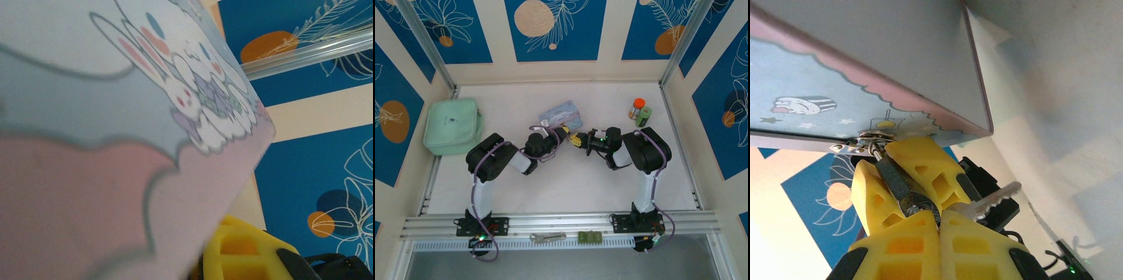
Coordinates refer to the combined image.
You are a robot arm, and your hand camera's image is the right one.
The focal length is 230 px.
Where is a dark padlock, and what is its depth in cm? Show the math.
Location: (891, 174)
Endpoints: (897, 201), (918, 184)
Span in pixels = √((918 - 897)² + (201 - 184)²) = 27 px
Actual span ≈ 1.2 cm
Distance = focal length × actual span / span in pixels = 230 × 1.2 / 27 = 10.2 cm
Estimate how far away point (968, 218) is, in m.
0.082
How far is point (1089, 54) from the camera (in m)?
0.088
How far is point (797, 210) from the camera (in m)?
0.824
